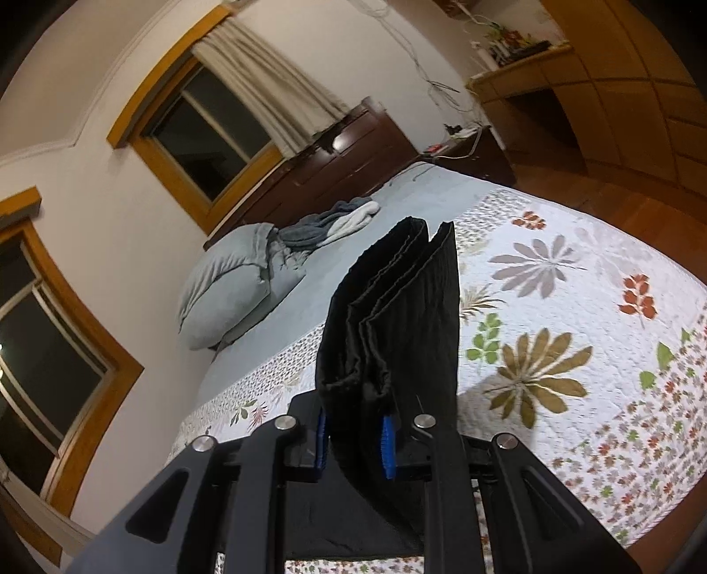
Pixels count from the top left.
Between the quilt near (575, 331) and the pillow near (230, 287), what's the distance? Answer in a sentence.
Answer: Between the quilt near (575, 331) and the pillow near (230, 287), the distance is 54.6 inches.
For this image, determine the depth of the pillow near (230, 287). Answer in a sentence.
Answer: From the viewpoint of this photo, the pillow near (230, 287) is 50.8 inches away.
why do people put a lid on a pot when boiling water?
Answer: it traps the heat so the water boils faster.
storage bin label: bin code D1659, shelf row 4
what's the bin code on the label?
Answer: it's D1659
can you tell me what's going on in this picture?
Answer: a gripper is holding up a piece of folded fabric over a bed in a bedroom with windows, a curtain and wooden furniture.
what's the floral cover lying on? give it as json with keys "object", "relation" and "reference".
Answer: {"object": "floral cover", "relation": "on", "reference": "bed"}
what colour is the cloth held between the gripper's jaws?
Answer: it's black.
